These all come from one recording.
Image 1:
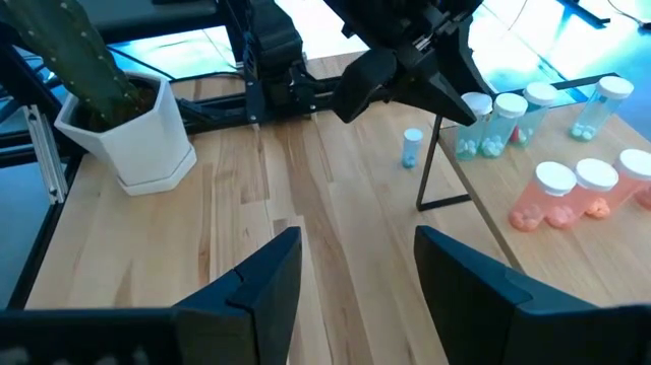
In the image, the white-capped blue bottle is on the right.
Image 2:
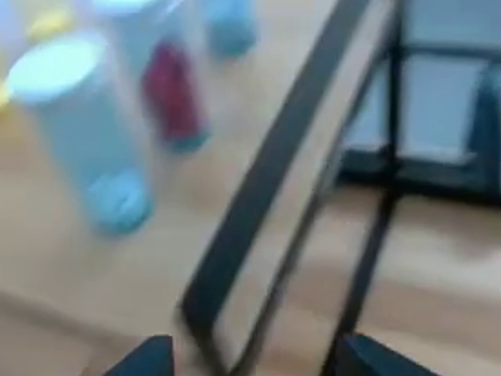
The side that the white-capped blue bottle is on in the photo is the left.
